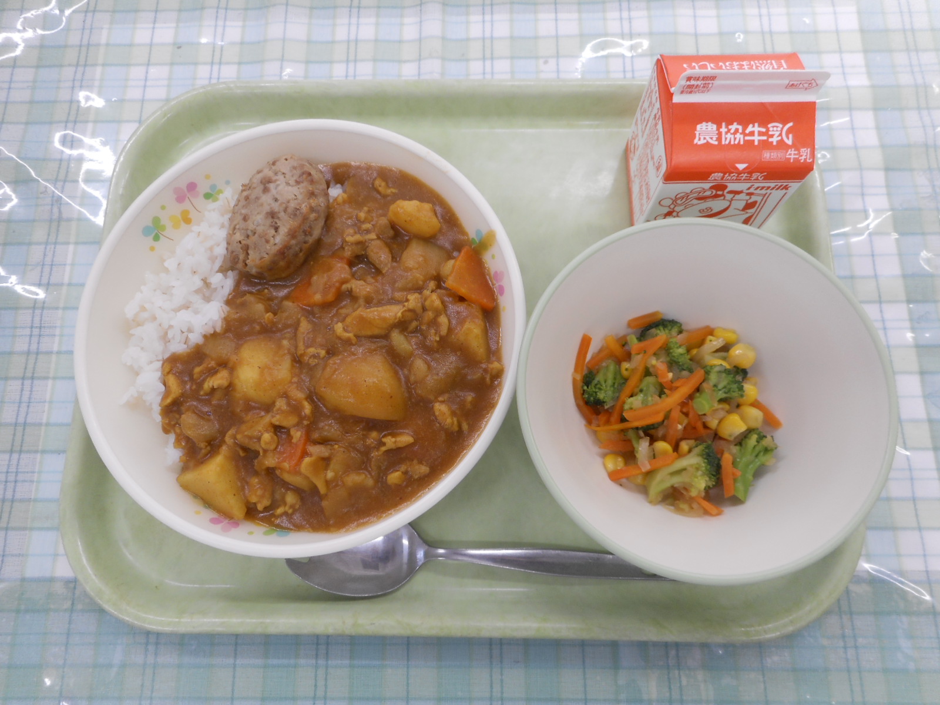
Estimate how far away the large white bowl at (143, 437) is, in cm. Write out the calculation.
Endpoints: (74, 336), (523, 336)
True size: about 19.8 cm
Apparent size = 523 - 74 = 449 px
Focal length: about 680 px
Depth = focal length * true size / apparent size = 680 * 19.8 / 449 = 30.0 cm
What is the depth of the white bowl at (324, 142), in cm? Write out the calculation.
Endpoints: (74, 333), (524, 333)
True size: about 19.9 cm
Apparent size = 524 - 74 = 450 px
Depth = focal length * true size / apparent size = 680 * 19.9 / 450 = 30.1 cm
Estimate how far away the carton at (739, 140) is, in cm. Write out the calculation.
Endpoints: (626, 142), (814, 142)
True size: about 8.2 cm
Apparent size = 814 - 626 = 188 px
Depth = focal length * true size / apparent size = 680 * 8.2 / 188 = 29.7 cm
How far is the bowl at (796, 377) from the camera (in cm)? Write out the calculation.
Endpoints: (517, 400), (896, 400)
True size: about 15.9 cm
Apparent size = 896 - 517 = 379 px
Depth = focal length * true size / apparent size = 680 * 15.9 / 379 = 28.5 cm
